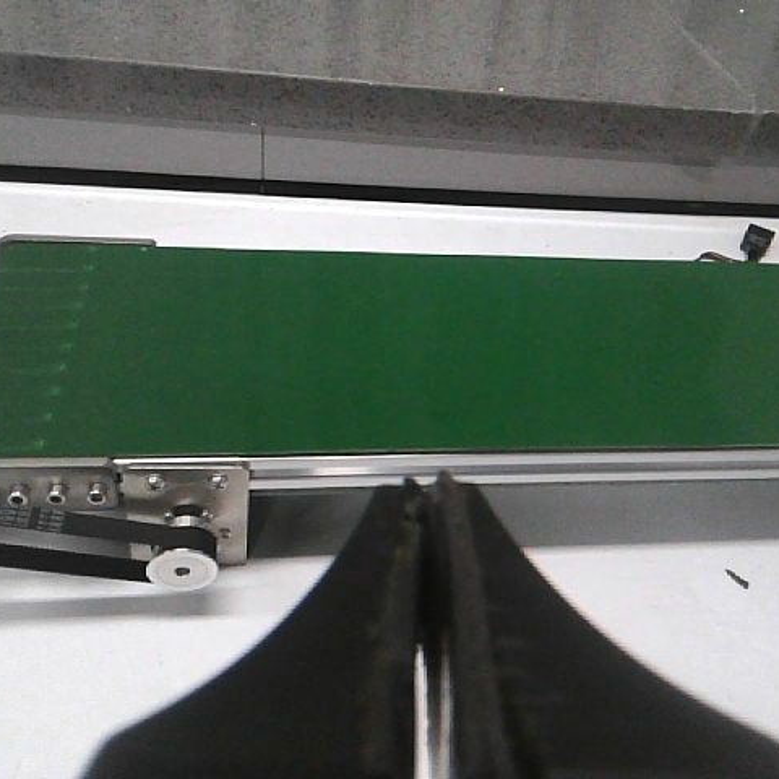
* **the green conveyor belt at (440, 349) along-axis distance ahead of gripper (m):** 0.28
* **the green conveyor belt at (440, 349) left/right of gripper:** right
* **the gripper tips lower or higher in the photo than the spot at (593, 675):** higher
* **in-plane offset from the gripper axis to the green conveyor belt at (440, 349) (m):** right: 0.01, down: 0.07
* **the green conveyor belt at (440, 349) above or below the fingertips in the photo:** above
